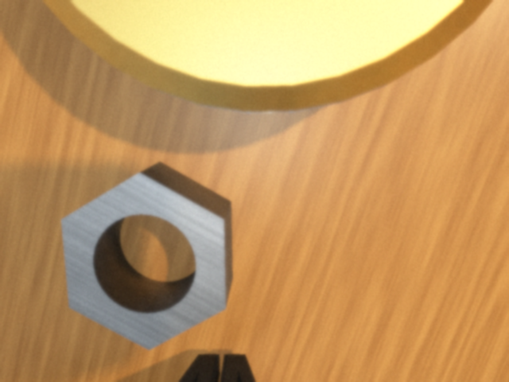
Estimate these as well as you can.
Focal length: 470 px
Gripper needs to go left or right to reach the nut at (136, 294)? left
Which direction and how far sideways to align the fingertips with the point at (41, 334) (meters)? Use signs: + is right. -0.045
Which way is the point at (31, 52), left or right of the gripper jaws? left
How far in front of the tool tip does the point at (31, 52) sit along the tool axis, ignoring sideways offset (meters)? 0.007
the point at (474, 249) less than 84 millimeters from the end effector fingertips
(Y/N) Y
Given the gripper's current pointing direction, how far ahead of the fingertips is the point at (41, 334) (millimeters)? 8
